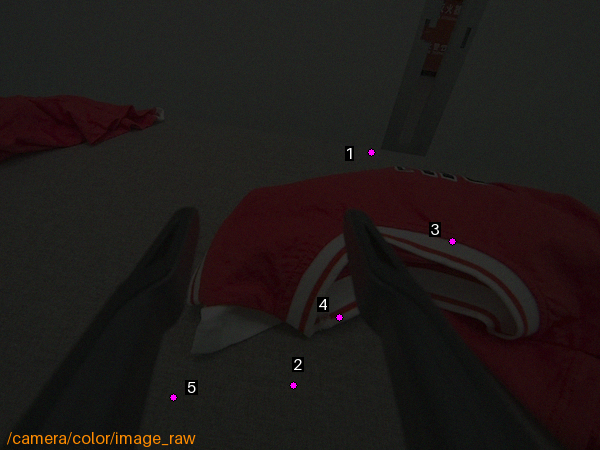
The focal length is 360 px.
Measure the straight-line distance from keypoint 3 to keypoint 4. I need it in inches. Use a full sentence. In the real scene, keypoint 3 and keypoint 4 are separated by 3.4 inches, point to point.
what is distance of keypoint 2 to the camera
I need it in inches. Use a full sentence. Looking through the camera, keypoint 2 is about 7.8 inches away.
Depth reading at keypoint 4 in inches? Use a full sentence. Measured from the camera, keypoint 4 is 8.7 inches away.
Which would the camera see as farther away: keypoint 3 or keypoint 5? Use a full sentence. In terms of distance to the camera, between keypoint 3 and keypoint 5 the larger belongs to keypoint 3.
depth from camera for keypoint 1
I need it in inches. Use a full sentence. Keypoint 1 has a depth from the camera of 18.0 inches.
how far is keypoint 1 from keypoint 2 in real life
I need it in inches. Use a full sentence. Measured point to point, keypoint 2 and keypoint 1 are 12.9 inches apart.
